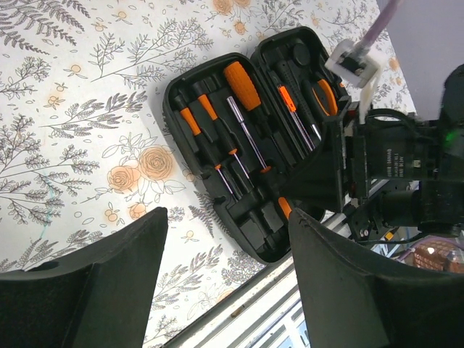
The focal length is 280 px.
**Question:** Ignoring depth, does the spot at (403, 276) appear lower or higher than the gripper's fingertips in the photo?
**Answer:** Lower.

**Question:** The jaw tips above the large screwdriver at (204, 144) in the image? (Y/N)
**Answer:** N.

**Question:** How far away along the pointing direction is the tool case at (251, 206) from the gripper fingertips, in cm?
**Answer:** 11.7

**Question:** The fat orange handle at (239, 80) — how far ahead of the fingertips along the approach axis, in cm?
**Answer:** 23.7

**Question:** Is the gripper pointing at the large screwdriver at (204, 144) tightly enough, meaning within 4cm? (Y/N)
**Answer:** N.

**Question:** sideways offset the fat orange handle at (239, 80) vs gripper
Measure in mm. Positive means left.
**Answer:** -12

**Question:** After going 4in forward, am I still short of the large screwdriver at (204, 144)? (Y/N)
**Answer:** Y.

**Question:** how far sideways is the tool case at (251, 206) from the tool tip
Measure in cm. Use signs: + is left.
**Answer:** -2.7

